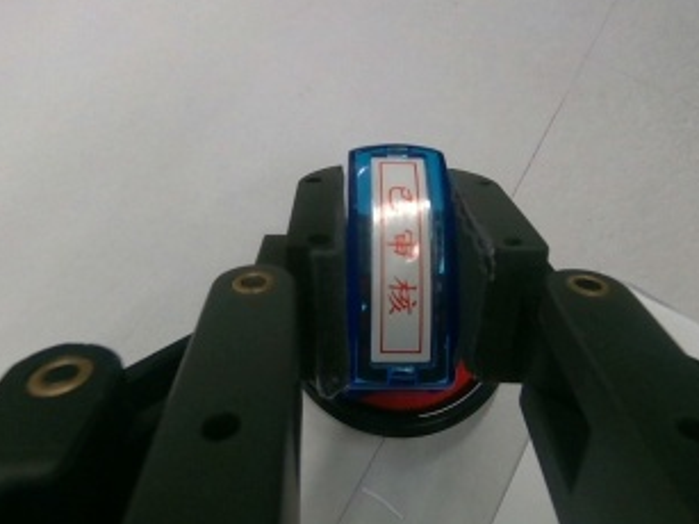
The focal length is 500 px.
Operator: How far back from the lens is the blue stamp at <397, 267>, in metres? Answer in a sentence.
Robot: Relative to the camera, the blue stamp at <397, 267> sits at a depth of 0.094 m.
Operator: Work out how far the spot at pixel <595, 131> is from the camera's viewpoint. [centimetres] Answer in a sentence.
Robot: The z-distance from the camera to the spot at pixel <595, 131> is 18.8 cm.
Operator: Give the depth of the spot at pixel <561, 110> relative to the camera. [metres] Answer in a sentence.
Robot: The distance from the camera to the spot at pixel <561, 110> is 0.191 m.
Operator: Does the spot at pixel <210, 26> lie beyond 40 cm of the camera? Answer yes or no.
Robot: No.
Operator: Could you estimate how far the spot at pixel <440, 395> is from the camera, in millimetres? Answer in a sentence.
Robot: The distance between the lens and the spot at pixel <440, 395> is 135 mm.
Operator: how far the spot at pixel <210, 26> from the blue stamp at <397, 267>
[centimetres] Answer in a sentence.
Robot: distance from the spot at pixel <210, 26> to the blue stamp at <397, 267> is roughly 15.6 cm
